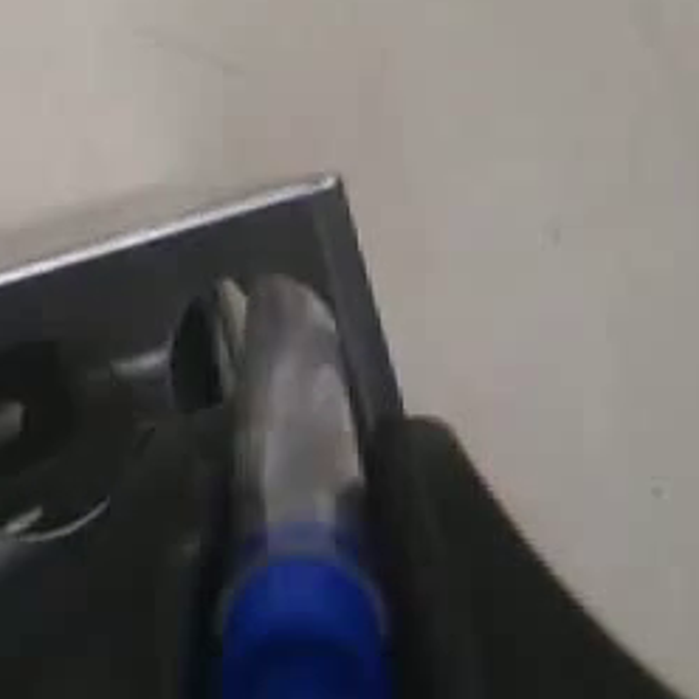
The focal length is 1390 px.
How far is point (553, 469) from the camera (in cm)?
26.4
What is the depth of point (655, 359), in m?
0.272
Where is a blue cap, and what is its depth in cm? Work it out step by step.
Location: (302, 658)
Endpoints: (221, 665), (384, 665)
Apparent size = 384 - 221 = 163 px
True size: about 1.0 cm
Distance = focal length * true size / apparent size = 1390 * 1.0 / 163 = 8.5 cm
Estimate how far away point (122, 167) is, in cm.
24.5
